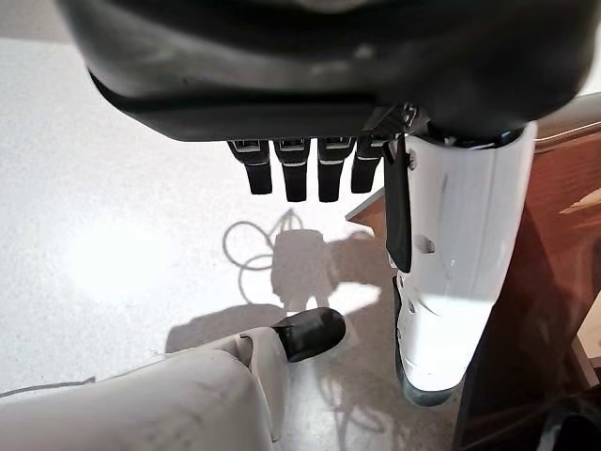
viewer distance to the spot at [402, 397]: 44 cm
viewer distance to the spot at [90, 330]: 44 cm
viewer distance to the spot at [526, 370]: 48 cm
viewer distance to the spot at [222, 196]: 52 cm
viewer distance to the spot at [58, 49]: 60 cm
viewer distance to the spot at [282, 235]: 51 cm
